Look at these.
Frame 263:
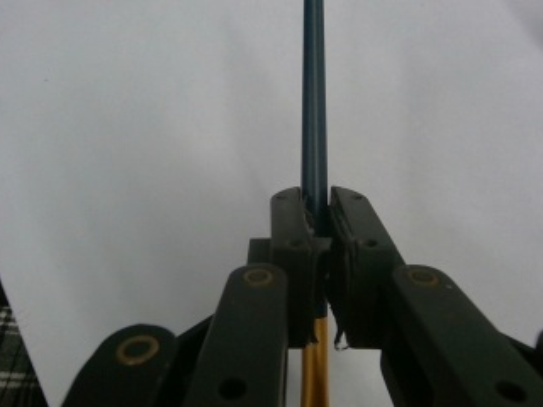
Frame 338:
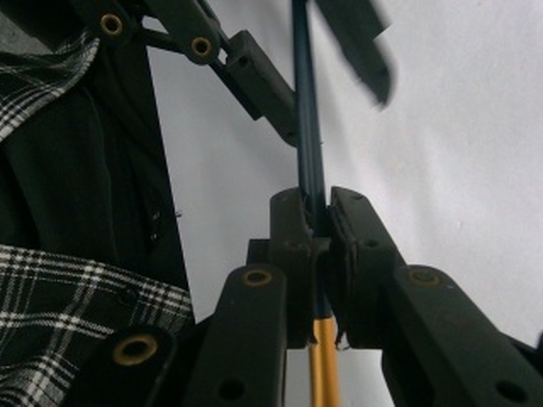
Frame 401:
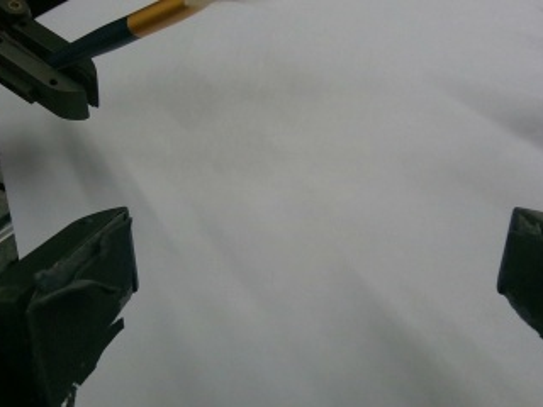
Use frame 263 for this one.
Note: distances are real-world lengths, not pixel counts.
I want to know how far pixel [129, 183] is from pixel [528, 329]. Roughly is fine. Looks like 0.19 m.
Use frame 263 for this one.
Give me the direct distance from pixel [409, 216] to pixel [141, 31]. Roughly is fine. Approximately 0.16 m.
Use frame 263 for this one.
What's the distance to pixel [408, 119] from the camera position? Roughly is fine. Around 0.17 m.
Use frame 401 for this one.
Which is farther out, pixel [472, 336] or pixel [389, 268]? Looks like pixel [389, 268].
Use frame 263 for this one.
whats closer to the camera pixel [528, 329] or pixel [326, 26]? Pixel [528, 329].
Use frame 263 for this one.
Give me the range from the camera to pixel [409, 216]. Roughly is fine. It's 0.16 m away.
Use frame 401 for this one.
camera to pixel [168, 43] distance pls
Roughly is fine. Close to 0.33 m.
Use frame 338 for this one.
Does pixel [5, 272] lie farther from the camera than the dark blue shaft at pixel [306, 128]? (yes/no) Yes
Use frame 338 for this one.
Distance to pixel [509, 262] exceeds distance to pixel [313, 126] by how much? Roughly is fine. It's 0.05 m deeper.
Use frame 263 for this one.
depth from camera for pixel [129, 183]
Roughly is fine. It's roughly 0.18 m from the lens.
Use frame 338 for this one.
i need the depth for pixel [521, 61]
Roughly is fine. I'd estimate 0.15 m.
